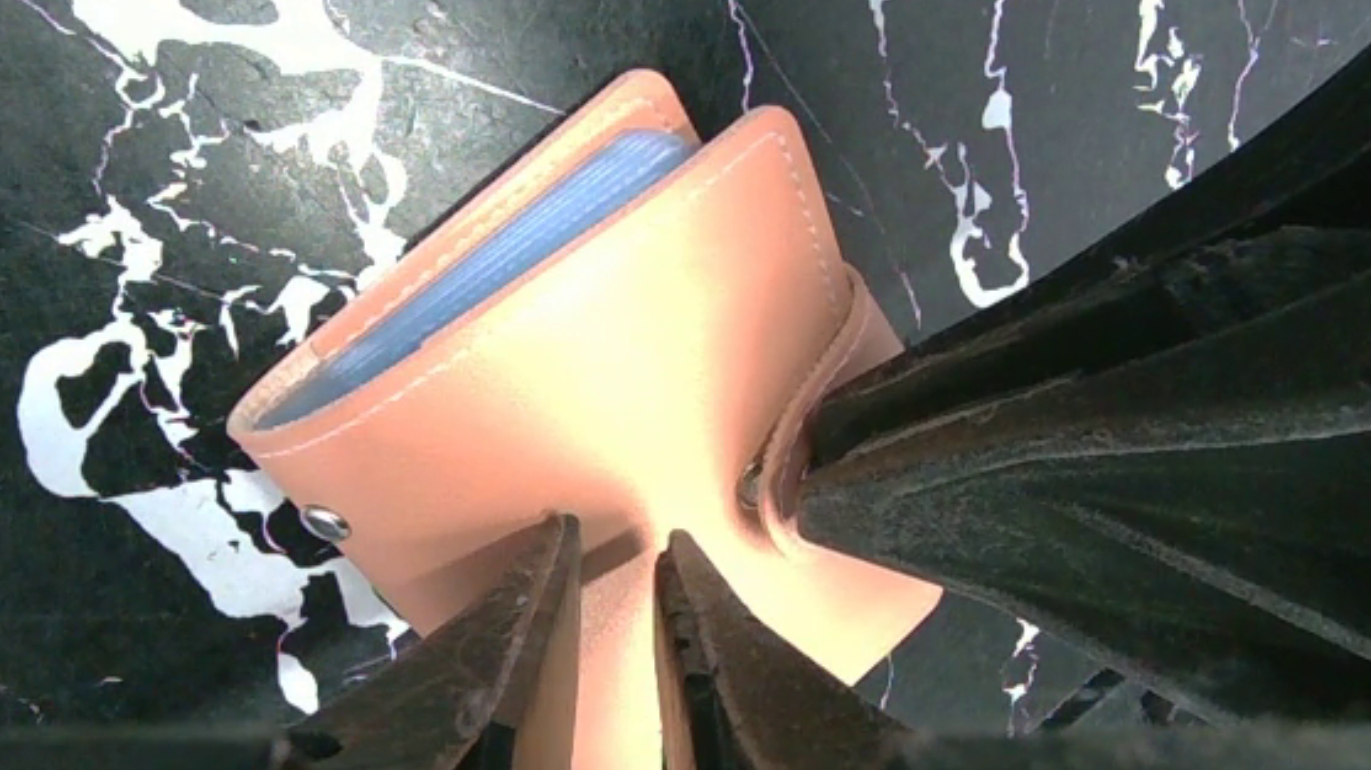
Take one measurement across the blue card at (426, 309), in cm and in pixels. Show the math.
Physical span ≈ 6.4 cm
Edge pixels: (259, 429), (674, 133)
Span in the image = √((674 − 259)² + (429 − 133)²) = 510 px
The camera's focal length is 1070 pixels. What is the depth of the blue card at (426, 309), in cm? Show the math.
Depth = focal length × physical span / span in the image = 1070 × 6.4 / 510 = 13.4 cm
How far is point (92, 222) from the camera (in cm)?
11.5
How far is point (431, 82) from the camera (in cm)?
12.8
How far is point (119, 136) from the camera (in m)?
0.113
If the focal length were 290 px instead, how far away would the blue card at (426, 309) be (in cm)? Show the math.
Depth = focal length × physical span / span in the image = 290 × 6.4 / 510 = 3.6 cm
